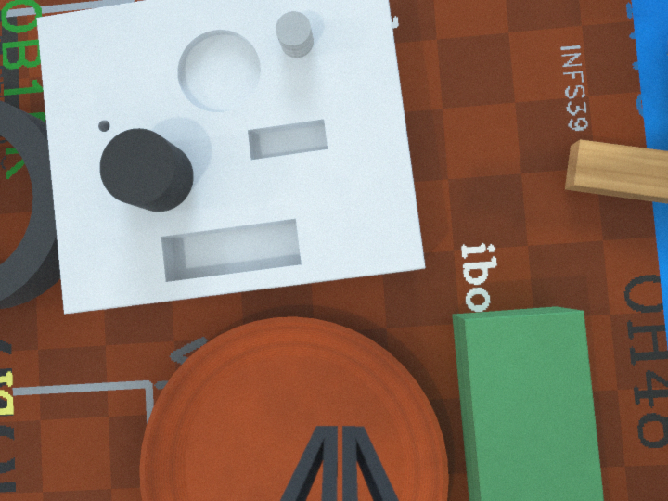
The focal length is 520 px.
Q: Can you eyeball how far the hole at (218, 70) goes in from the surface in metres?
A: 0.005
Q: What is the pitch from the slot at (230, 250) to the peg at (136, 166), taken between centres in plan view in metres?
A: 0.045
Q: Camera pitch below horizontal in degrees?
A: 85
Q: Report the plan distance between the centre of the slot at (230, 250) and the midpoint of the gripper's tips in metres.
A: 0.067
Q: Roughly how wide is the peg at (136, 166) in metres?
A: 0.030
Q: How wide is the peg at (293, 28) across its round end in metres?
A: 0.014
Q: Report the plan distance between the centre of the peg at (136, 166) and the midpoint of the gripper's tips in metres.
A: 0.112
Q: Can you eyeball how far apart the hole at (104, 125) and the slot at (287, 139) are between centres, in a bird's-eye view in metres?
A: 0.081
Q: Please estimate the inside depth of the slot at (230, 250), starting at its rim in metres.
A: 0.013
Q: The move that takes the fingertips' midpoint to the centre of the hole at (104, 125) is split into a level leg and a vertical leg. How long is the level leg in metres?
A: 0.146
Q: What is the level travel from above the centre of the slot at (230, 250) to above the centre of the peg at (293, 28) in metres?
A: 0.094
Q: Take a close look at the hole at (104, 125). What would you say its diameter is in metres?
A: 0.005
